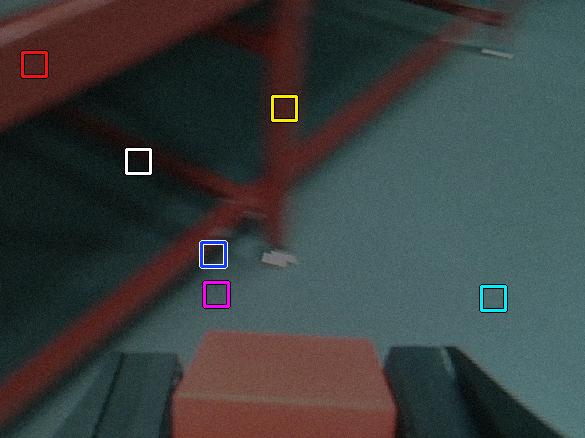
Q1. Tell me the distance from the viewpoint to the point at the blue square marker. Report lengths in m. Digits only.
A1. 1.55

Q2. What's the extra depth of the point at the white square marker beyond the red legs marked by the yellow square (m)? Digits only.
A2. 0.58

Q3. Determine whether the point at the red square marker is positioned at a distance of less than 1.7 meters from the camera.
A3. yes

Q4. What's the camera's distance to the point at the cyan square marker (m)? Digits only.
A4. 1.45

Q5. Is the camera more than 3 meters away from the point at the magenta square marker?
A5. no

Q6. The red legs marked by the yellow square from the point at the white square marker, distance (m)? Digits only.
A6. 0.73

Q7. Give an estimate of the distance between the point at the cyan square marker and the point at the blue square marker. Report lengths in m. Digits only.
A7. 0.65

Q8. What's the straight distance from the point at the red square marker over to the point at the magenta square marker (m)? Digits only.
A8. 0.80

